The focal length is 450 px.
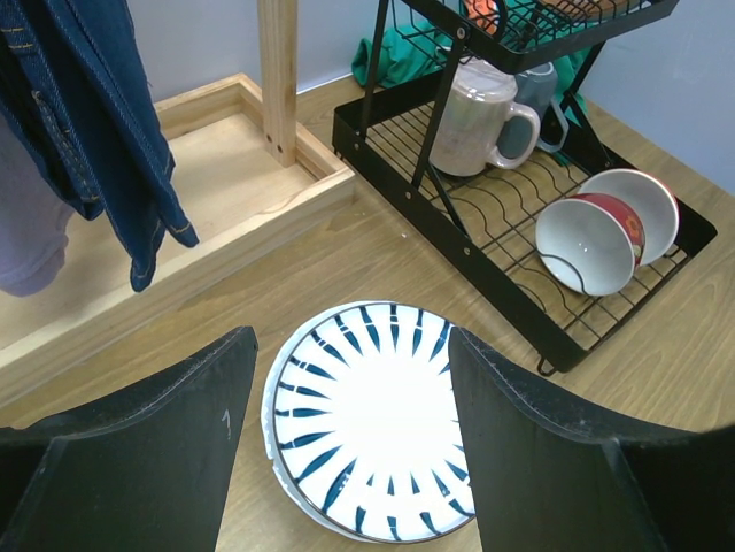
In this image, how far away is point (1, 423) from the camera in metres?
0.377

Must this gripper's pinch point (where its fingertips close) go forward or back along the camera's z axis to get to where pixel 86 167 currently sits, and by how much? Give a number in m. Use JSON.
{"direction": "forward", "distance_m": 0.074}

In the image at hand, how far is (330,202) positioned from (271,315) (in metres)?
0.151

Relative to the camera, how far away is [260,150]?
0.589 m

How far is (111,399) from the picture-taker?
0.088 m

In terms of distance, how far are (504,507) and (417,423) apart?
0.303 m

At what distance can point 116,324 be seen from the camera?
0.413m

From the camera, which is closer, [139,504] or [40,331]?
[139,504]

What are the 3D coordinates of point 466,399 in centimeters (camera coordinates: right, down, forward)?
(2.7, 3.3, 12.5)

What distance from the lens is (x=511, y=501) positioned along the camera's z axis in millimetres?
87

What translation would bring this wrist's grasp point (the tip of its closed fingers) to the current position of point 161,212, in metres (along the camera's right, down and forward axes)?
(-0.111, -0.058, 0.103)

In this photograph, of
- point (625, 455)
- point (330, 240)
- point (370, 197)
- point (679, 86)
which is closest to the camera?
point (625, 455)

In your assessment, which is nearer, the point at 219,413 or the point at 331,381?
the point at 219,413

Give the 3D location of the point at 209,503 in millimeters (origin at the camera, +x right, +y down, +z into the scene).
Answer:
(-39, 54, 109)

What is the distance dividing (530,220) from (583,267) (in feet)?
0.330

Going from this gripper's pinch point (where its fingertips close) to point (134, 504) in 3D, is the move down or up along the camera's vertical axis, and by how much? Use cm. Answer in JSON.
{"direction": "down", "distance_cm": 1.9}

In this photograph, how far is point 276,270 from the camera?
0.497 metres

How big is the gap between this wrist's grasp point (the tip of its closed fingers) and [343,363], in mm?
262

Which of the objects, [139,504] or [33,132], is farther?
[33,132]

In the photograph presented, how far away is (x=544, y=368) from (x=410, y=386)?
0.164 m

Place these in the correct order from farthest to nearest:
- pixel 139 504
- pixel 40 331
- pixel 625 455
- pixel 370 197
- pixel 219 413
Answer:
pixel 370 197
pixel 40 331
pixel 219 413
pixel 139 504
pixel 625 455

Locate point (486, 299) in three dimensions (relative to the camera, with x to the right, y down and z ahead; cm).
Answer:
(13.2, 2.0, 51.3)

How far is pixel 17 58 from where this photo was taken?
201mm

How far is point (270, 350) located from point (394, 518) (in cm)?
19.4

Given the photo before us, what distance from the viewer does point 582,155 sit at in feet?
2.023

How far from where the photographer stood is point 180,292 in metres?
0.446

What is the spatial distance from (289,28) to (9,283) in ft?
1.079
